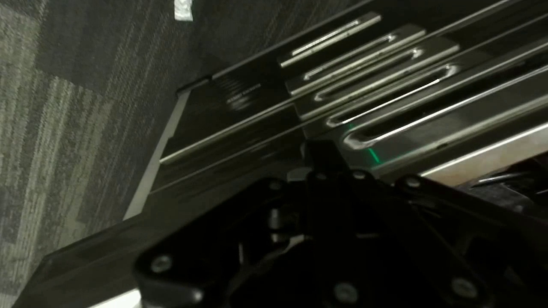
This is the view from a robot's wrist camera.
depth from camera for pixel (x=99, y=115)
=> Looks like 84.4 centimetres.
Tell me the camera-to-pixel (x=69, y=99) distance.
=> Around 81.9 centimetres.
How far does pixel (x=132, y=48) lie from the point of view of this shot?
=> About 76.8 centimetres from the camera.
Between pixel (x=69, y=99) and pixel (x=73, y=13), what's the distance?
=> I get 22.3 centimetres.
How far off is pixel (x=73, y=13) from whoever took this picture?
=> That's 71.0 centimetres.
